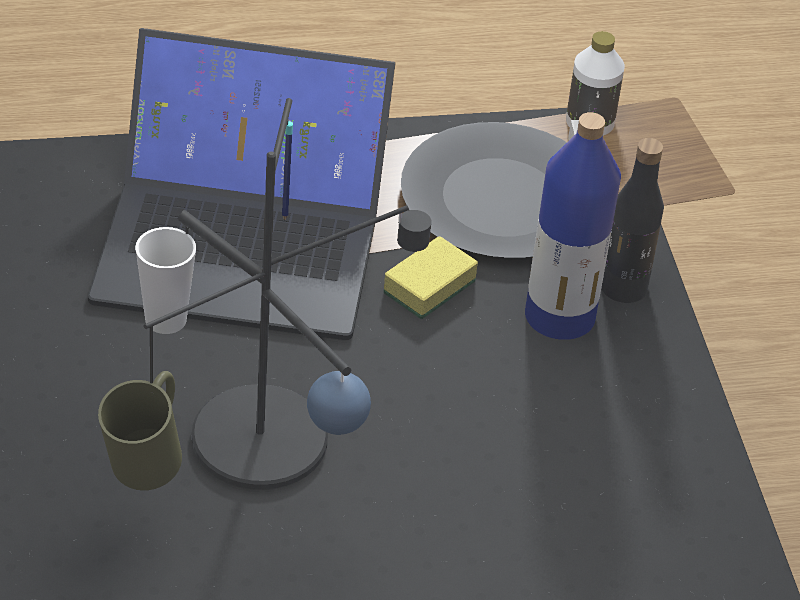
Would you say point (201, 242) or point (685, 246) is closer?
point (201, 242)

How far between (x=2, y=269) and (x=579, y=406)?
0.729 metres

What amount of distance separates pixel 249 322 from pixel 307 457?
231 millimetres

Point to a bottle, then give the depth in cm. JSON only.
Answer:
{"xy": [635, 228], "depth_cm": 281.6}

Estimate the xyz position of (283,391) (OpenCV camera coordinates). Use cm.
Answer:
(-13.7, 10.7, 273.3)

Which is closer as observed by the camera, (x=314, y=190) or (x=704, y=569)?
(x=704, y=569)

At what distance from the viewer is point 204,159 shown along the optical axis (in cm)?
296.4

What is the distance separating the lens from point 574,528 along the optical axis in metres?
2.631

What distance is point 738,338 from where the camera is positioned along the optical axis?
3.784 metres

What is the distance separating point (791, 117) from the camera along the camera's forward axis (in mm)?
4206

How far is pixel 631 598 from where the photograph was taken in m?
2.564

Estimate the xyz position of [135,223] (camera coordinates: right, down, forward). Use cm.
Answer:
(-33.3, -9.6, 292.6)

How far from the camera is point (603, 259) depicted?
109.53 inches

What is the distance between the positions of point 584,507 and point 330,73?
66.0cm

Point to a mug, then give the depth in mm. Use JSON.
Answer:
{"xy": [141, 432], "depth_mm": 2532}

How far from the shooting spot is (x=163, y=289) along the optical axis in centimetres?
250.9

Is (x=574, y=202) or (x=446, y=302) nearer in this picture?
(x=574, y=202)

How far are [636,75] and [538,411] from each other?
1622mm

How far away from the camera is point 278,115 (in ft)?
9.659
